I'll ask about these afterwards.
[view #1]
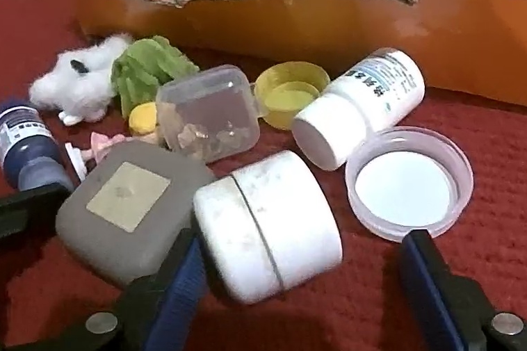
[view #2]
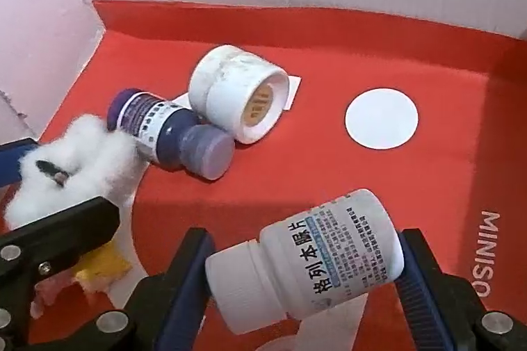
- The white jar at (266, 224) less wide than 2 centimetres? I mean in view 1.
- no
